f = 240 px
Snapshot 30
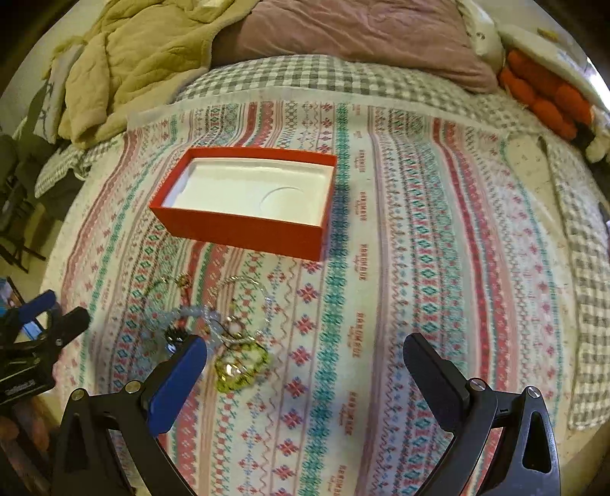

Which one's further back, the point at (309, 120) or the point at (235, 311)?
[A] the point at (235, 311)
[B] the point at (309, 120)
[B]
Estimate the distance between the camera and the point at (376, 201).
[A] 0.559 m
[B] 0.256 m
[B]
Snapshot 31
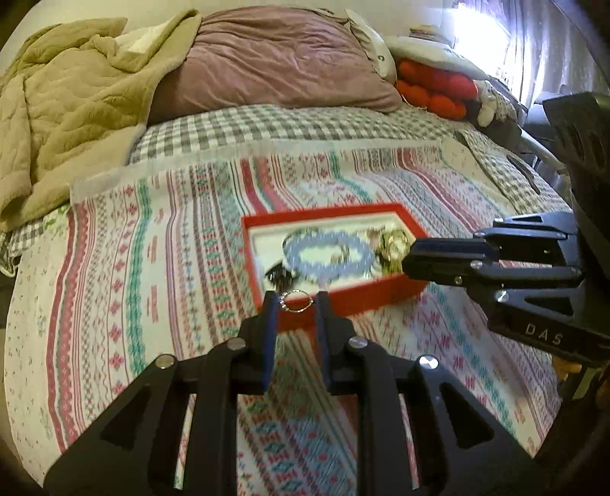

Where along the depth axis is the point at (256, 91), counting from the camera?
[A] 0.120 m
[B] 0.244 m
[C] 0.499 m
[C]
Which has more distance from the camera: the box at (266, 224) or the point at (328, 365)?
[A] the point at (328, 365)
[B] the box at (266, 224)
[B]
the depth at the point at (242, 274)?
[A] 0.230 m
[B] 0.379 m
[A]
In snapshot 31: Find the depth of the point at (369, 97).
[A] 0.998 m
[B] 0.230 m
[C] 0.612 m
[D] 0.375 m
[C]
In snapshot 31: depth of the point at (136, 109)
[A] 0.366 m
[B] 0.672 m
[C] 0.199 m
[A]
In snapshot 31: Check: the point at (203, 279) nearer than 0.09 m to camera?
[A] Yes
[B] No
[B]
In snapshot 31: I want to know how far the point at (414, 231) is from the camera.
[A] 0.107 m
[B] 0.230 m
[B]
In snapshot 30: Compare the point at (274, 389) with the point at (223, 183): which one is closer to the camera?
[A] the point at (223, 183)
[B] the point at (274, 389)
[B]
